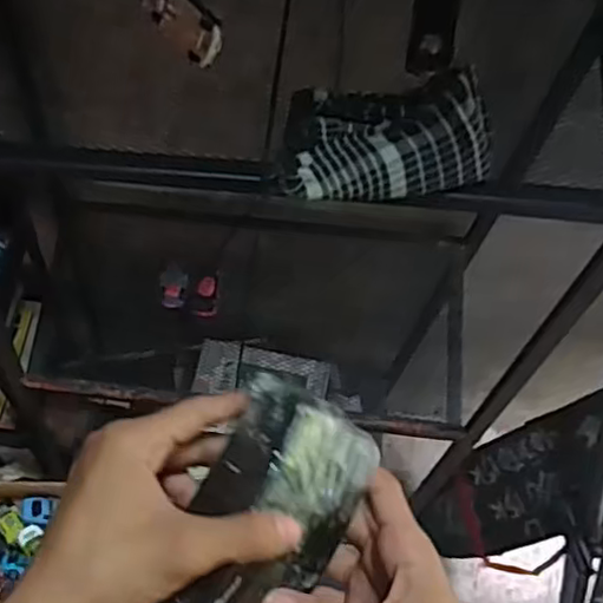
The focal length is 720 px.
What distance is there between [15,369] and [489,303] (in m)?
0.634

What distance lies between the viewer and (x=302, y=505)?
12.73 inches

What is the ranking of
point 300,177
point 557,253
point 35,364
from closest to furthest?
point 300,177 → point 557,253 → point 35,364

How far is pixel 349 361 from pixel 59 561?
54.31 inches

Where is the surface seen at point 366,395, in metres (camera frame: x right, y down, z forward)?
(0.137, 0.211, 1.622)

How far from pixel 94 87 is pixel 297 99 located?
0.368 meters

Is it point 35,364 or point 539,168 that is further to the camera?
point 35,364

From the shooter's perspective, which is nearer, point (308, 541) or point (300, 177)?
point (308, 541)

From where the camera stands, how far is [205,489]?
1.072ft

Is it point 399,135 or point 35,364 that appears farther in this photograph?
point 35,364

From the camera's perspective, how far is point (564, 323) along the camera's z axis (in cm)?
71.1

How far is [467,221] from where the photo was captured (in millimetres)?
1024

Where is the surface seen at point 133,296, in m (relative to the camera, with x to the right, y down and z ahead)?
(-0.307, -0.008, 1.309)

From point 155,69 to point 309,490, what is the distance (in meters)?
0.654

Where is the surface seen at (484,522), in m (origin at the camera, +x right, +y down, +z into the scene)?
(0.339, 0.418, 1.394)

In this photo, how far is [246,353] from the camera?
1287mm

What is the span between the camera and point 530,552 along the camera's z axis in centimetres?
149.1

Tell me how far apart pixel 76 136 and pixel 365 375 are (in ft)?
2.930

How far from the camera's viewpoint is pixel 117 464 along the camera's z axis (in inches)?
11.40

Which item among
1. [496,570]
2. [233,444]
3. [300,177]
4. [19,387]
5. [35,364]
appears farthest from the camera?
[496,570]

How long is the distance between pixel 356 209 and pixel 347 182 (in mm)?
451

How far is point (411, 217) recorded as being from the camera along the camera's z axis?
1.029m

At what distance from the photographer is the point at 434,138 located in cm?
57.3
